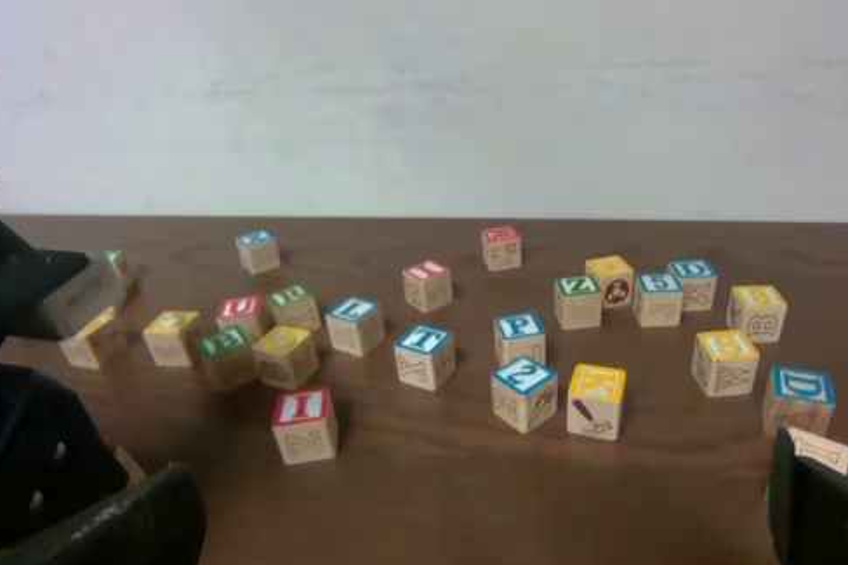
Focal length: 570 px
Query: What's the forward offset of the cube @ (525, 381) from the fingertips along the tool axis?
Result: 8.4 in
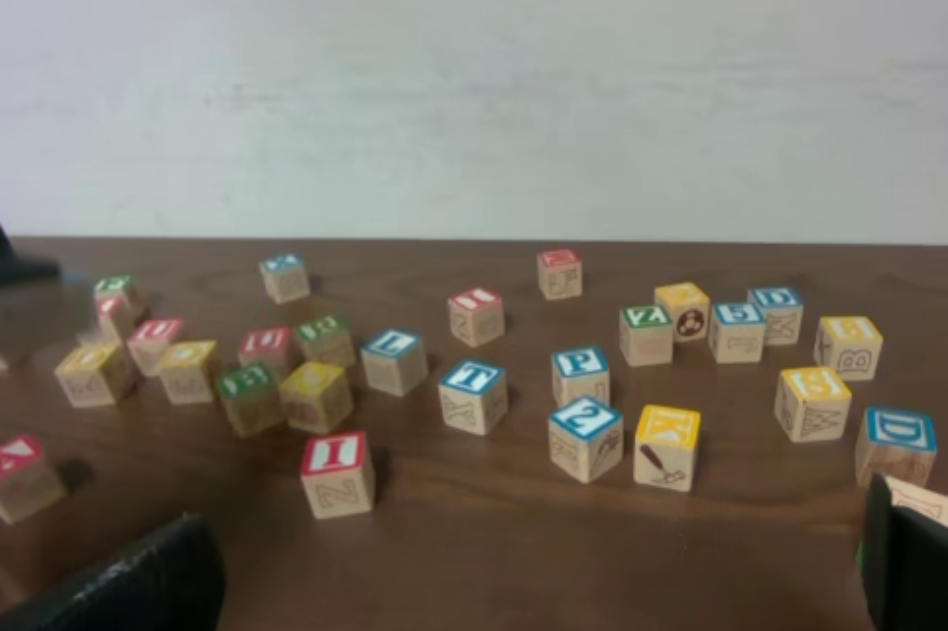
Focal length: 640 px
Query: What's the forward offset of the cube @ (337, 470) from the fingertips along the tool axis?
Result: 7.4 in
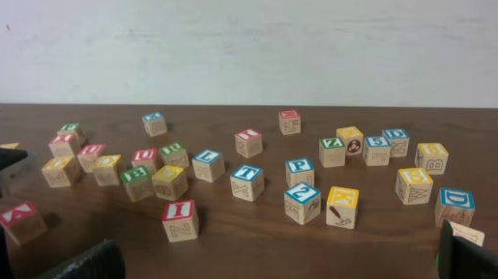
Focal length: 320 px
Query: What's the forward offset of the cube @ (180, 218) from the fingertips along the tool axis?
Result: 7.4 in
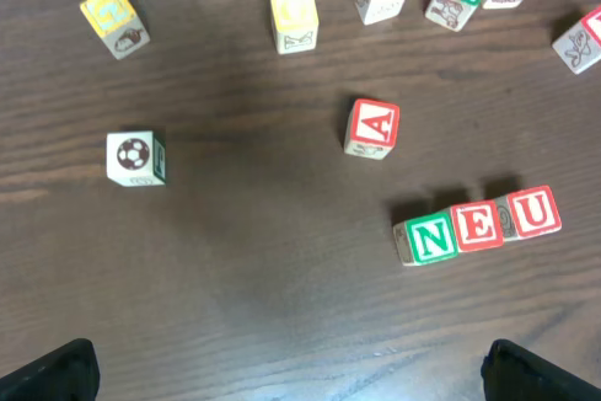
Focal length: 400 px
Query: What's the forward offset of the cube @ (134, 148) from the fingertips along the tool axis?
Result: 7.1 in
